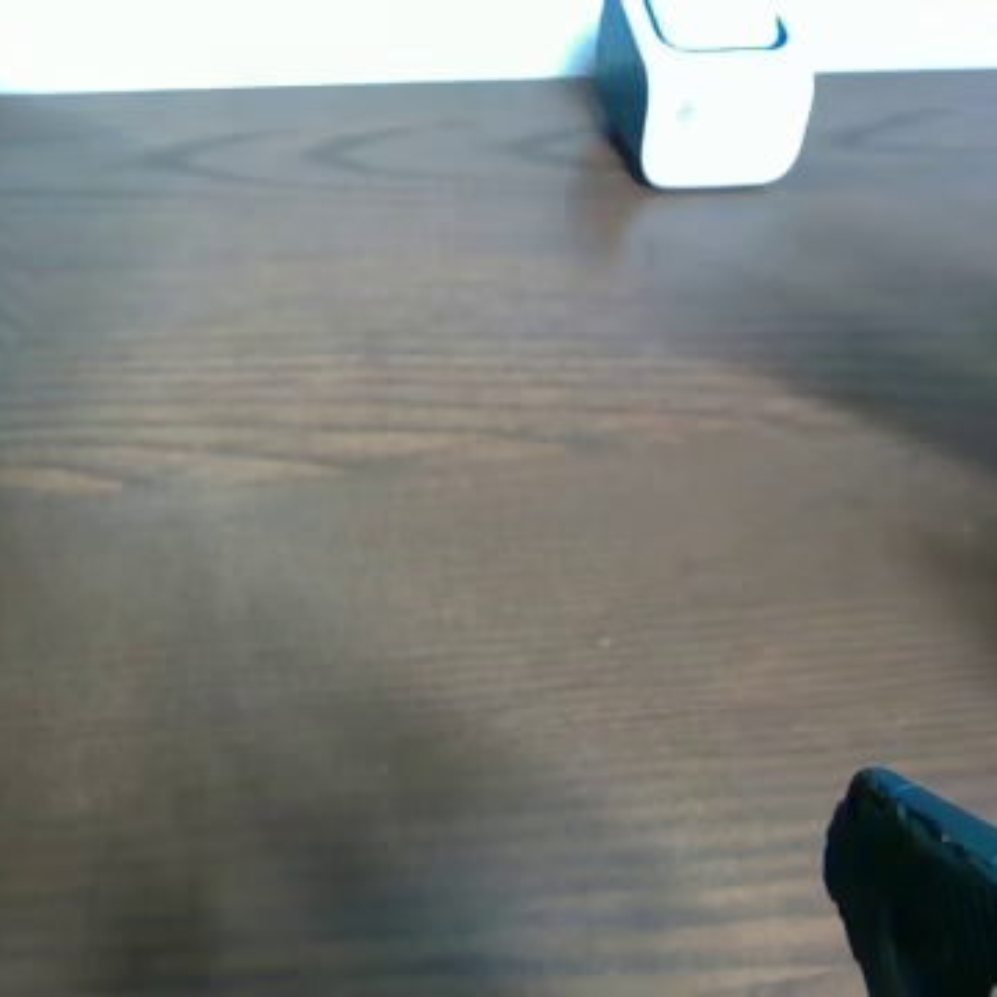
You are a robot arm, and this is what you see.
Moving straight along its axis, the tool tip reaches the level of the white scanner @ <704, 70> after 15.9 in.
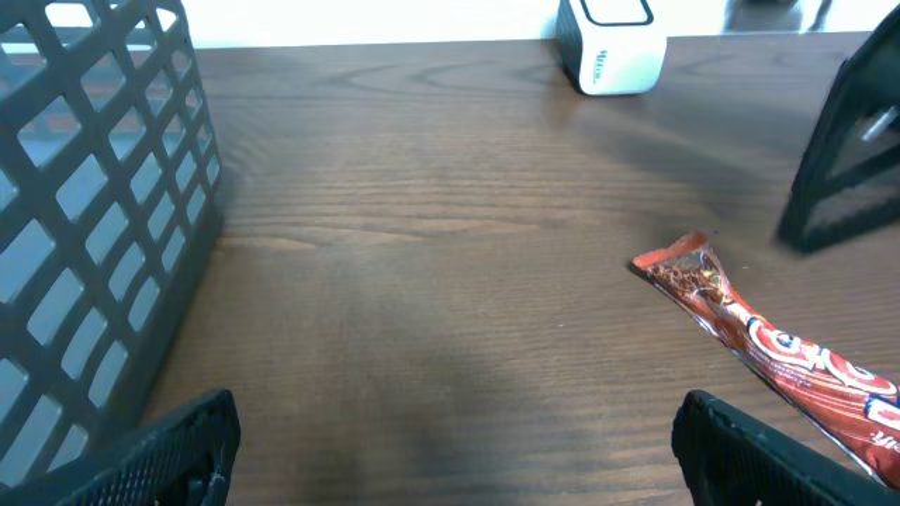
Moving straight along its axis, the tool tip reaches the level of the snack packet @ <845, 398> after 4.0 in.
